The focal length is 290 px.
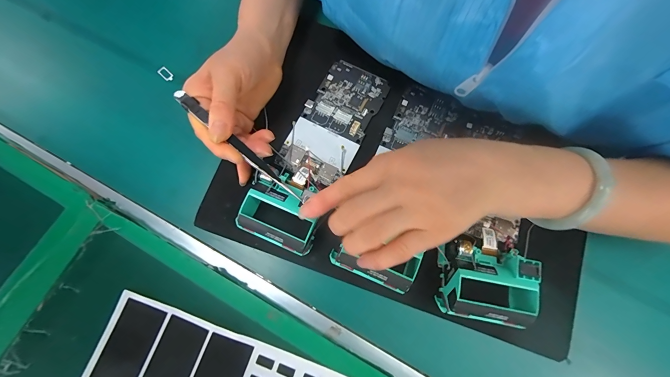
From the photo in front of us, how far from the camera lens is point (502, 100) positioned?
0.22 metres

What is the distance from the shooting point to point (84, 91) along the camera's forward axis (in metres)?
0.57

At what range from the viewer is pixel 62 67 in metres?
0.52

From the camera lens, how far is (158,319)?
242 mm

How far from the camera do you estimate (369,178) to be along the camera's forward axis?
198 millimetres

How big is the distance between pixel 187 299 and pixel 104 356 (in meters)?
0.08

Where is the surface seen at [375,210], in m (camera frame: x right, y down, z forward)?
(0.026, 0.014, 0.185)

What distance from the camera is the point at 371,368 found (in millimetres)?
237

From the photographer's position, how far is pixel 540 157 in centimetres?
20.4

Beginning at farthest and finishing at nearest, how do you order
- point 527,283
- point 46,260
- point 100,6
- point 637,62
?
point 100,6 > point 46,260 > point 527,283 > point 637,62

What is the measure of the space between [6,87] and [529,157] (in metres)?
0.72

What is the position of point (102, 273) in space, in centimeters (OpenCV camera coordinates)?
(-20.3, 7.4, 25.1)

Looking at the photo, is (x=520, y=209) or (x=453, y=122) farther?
(x=453, y=122)

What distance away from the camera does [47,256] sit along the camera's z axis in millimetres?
255

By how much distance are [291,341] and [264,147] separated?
162 mm

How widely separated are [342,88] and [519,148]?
17.3 centimetres

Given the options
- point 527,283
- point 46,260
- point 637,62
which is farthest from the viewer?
point 46,260

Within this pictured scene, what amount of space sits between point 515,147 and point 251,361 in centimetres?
26.3

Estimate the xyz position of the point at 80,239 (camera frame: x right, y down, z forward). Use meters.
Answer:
(-0.228, 0.046, 0.258)

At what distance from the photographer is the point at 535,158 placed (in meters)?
0.20

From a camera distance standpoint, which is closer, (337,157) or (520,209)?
(520,209)

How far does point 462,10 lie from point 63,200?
367 mm

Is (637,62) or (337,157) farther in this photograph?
(337,157)
